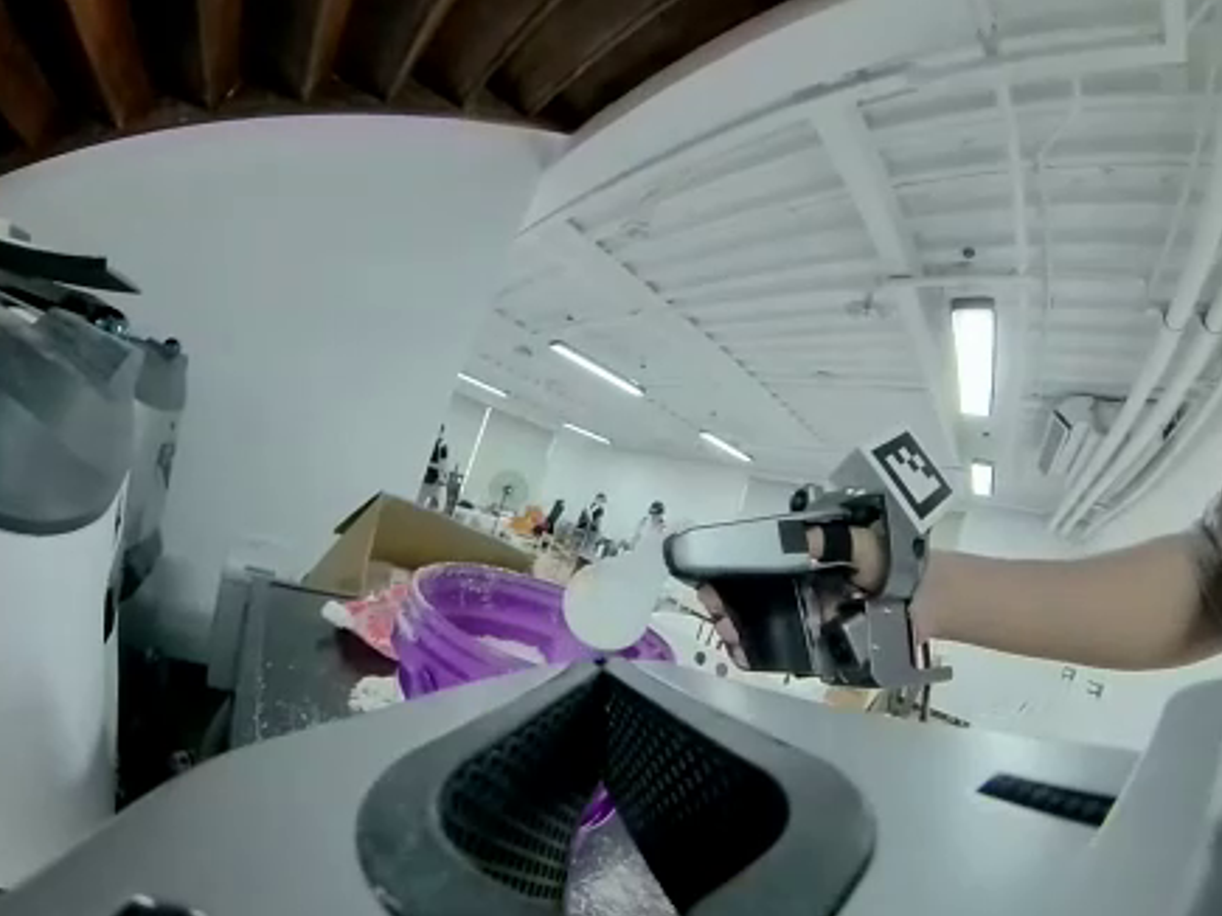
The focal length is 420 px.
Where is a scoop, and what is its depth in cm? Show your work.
Location: (608, 602)
Edge pixels: (567, 628), (667, 576)
Apparent span = sqrt((667 - 567)**2 + (628 - 576)**2) = 113 px
Actual span ~ 6.0 cm
Distance = focal length * actual span / apparent span = 420 * 6.0 / 113 = 22.3 cm
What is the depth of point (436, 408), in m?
1.57
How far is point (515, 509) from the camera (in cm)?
549.8
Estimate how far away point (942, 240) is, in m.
1.51
